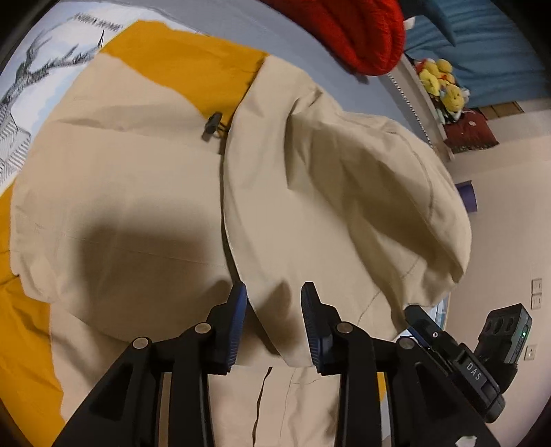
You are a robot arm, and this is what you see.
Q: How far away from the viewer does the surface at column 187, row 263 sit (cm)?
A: 14.0 centimetres
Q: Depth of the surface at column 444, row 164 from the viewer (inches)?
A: 40.5 inches
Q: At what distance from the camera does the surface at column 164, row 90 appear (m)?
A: 0.121 metres
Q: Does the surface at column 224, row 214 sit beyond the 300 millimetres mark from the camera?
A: no
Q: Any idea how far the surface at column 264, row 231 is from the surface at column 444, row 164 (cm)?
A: 151.2 centimetres
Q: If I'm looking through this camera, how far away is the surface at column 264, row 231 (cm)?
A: 16.2 centimetres
